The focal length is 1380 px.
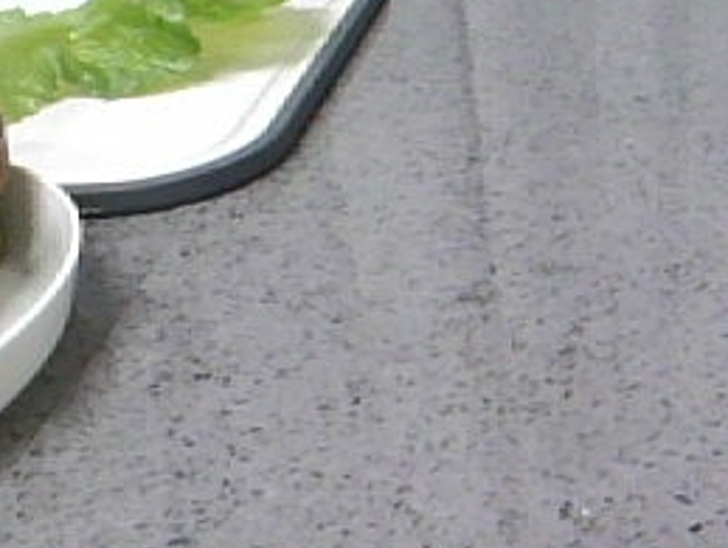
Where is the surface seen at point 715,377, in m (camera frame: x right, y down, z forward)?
(0.072, 0.021, 0.278)

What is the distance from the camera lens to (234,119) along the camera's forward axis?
17.19 inches

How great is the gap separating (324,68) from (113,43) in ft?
0.226

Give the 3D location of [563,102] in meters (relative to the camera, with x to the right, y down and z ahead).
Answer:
(0.063, -0.054, 0.435)

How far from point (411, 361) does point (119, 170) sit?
0.463 feet

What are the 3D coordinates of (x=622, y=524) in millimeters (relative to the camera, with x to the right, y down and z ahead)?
(45, 44, 238)

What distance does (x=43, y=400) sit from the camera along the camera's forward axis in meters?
0.307

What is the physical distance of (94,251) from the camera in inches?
14.86

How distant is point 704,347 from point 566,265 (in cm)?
5.3

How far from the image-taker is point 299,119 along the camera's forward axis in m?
0.436

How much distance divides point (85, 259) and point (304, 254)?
0.059 metres

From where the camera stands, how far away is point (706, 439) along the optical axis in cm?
25.8

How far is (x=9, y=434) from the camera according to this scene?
0.295 metres

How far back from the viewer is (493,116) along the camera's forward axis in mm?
432

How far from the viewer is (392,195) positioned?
38.7cm

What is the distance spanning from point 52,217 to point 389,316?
0.091 meters

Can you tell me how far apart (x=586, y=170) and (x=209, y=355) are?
0.127 m

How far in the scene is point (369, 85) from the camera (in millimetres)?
475
